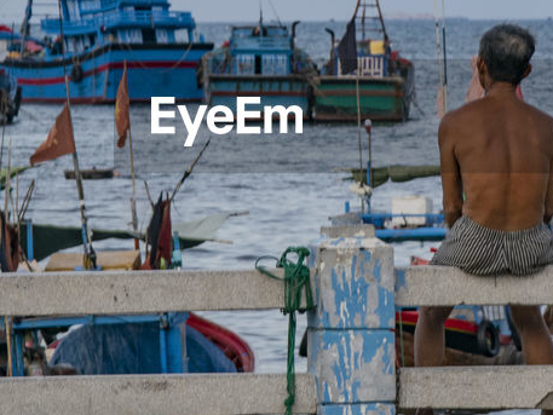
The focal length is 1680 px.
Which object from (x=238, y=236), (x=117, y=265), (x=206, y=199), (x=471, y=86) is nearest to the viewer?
(x=471, y=86)

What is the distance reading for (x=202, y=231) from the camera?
2549cm

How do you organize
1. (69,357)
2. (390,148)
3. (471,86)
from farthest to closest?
1. (390,148)
2. (69,357)
3. (471,86)

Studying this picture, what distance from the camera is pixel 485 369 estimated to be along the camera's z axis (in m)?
7.33

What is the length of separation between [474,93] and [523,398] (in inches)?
169

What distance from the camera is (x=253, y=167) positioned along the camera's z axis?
65.7 meters

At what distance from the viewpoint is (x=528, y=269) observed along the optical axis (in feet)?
23.8

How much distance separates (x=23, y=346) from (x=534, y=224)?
12.4 m

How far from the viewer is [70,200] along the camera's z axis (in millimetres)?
55742

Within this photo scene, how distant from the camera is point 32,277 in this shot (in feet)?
23.2

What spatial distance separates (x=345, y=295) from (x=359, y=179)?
24115 mm

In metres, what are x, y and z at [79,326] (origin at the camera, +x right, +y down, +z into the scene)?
(-2.02, 1.21, 17.46)

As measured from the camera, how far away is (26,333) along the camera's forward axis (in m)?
19.0

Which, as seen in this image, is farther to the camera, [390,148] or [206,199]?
[390,148]

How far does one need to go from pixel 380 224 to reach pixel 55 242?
22.4 feet

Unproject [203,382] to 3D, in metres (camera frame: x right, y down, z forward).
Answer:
(-0.31, 0.75, 7.23)

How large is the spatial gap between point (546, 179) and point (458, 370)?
97 cm

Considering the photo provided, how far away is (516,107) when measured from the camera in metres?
7.59

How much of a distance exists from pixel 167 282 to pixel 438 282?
3.83 ft

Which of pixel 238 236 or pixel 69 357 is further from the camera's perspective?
pixel 238 236

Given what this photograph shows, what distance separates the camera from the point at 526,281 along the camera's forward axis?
23.9 ft

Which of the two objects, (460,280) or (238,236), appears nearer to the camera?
(460,280)

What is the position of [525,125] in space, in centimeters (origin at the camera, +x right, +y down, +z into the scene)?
(112, -37, 753)
